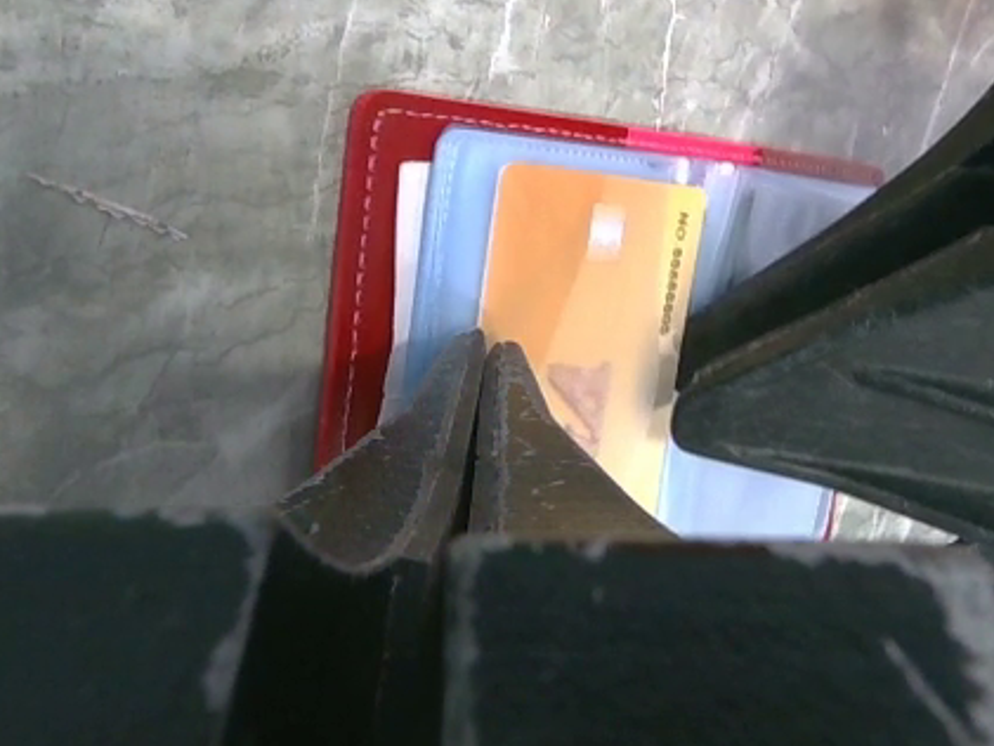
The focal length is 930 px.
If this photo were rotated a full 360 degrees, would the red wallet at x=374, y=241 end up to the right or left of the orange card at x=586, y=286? Left.
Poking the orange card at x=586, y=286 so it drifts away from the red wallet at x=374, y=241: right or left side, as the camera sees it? Left.
